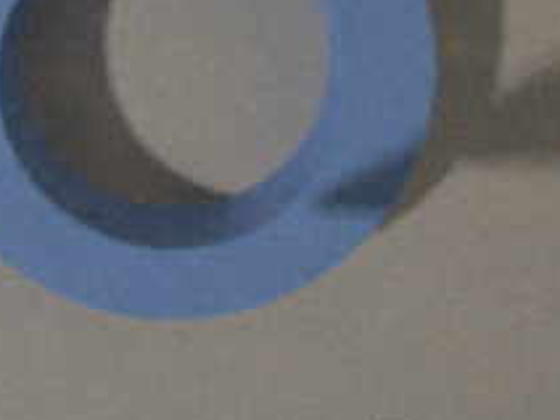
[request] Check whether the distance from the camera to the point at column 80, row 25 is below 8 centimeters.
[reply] No
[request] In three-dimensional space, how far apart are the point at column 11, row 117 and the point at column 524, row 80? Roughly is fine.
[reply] 12 centimeters
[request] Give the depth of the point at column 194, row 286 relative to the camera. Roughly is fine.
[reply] 19 centimeters
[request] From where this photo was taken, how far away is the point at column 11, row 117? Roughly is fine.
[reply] 18 centimeters
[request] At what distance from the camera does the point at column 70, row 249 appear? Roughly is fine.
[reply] 19 centimeters
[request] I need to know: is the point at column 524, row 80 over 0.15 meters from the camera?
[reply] Yes
